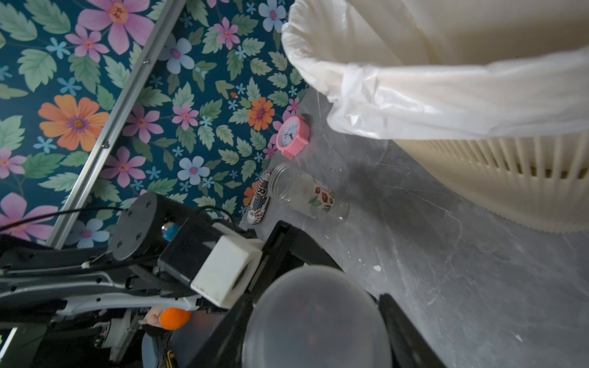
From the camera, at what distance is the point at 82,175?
54.2 cm

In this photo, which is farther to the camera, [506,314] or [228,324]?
[506,314]

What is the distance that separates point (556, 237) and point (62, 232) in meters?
0.91

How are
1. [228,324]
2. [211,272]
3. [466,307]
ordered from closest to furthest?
[228,324]
[211,272]
[466,307]

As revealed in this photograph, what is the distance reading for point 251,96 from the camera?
714mm

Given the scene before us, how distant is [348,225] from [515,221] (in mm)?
248

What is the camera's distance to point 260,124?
76.0 cm

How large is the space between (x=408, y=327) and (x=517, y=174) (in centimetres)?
12.1

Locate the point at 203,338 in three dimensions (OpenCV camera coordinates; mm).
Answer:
(-264, 420, 659)

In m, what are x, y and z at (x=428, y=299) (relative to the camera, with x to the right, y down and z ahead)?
(0.190, 0.152, 0.297)

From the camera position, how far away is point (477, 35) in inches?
9.52

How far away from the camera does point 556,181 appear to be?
108 mm

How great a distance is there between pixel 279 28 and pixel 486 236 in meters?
0.74

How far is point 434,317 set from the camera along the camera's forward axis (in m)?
0.28

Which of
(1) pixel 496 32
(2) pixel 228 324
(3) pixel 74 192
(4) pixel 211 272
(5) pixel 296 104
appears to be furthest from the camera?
(5) pixel 296 104

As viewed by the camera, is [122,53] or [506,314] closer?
[506,314]

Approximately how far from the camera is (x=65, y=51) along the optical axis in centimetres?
47.9

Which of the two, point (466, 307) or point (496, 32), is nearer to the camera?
point (496, 32)

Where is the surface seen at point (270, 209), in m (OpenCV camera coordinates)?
(-0.068, 0.070, 0.652)

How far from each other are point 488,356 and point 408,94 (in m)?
0.32

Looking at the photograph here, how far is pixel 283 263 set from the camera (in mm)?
200

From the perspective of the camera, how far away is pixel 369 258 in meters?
0.38

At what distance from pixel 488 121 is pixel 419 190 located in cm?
32.1
